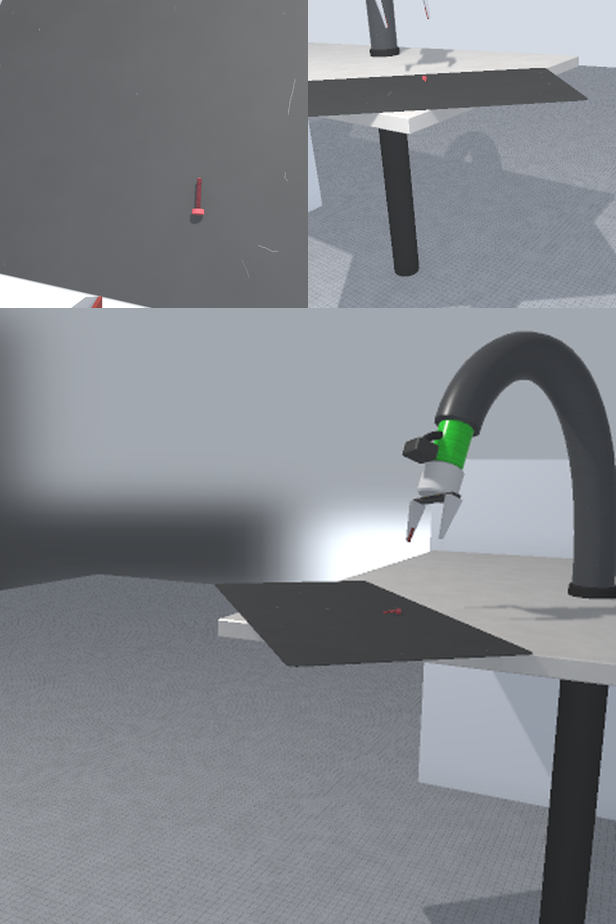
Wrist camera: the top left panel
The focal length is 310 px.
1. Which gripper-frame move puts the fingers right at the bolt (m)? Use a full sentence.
The fingertips will meet the bolt after a gripper-frame move of 0.003 m to the left, 0.019 m up and 0.126 m forward.
